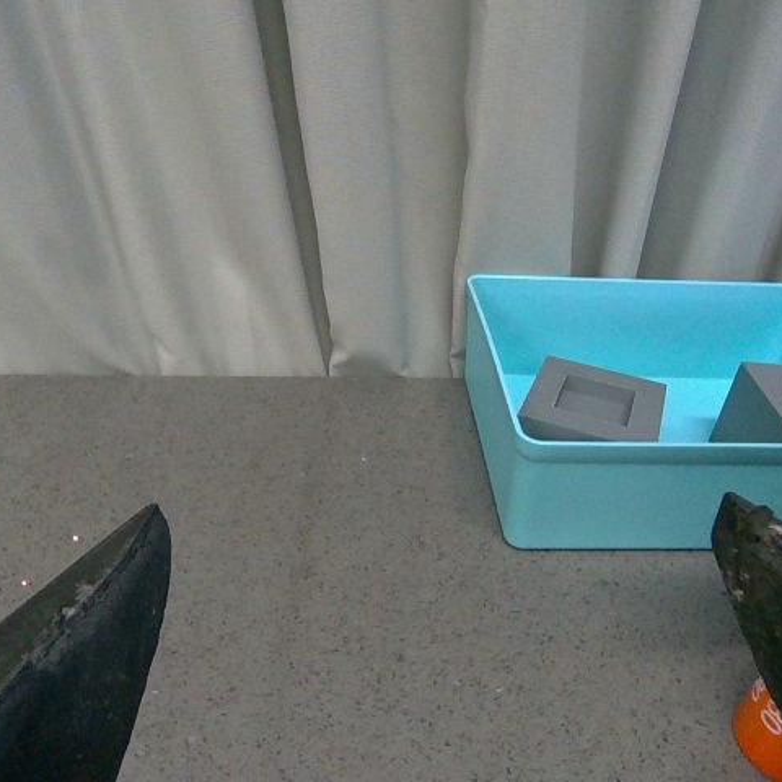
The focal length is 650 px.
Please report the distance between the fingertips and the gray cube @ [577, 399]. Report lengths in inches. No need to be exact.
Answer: around 16 inches
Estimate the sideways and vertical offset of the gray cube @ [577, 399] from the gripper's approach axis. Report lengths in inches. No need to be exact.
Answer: right by 6 inches / down by 7 inches
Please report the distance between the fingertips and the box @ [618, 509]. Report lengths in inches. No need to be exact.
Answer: around 14 inches
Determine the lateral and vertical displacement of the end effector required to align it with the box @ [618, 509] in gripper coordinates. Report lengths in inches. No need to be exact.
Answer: right by 6 inches / down by 8 inches
